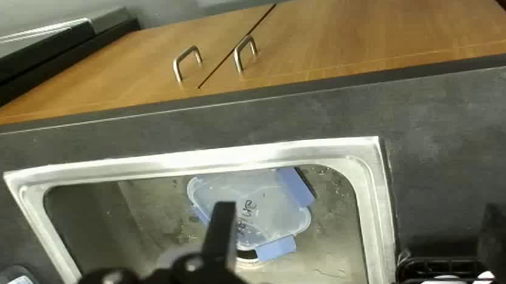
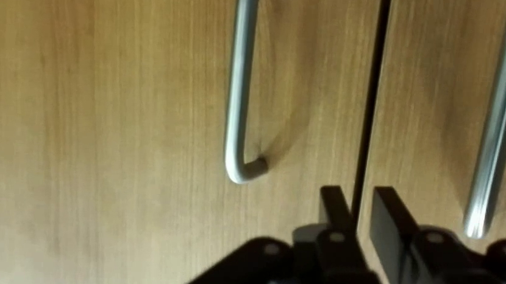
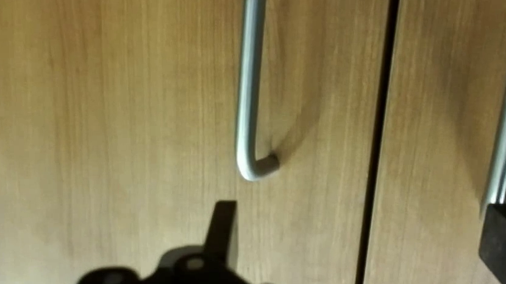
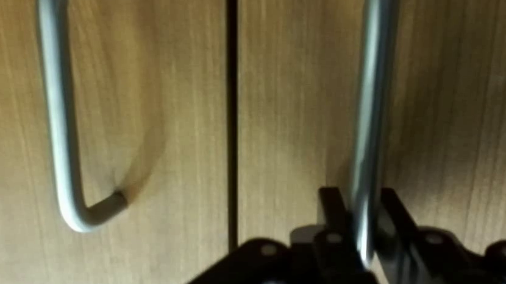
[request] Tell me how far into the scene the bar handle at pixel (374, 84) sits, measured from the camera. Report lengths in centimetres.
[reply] around 14.0 centimeters
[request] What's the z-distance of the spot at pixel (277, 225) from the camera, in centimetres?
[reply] around 18.6 centimeters
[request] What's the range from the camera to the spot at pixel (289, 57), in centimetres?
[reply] around 17.0 centimeters
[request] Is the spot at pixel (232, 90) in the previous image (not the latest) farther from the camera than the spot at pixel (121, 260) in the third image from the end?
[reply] no
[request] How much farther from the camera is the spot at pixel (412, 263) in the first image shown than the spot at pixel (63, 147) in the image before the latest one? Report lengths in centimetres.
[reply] 22.1 centimeters
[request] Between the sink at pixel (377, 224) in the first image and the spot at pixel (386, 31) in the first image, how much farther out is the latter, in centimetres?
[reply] around 23.7 centimeters
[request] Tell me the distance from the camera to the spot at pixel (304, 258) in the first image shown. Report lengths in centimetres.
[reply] around 83.5 centimeters
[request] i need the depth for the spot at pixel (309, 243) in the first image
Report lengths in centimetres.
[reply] around 81.7 centimeters
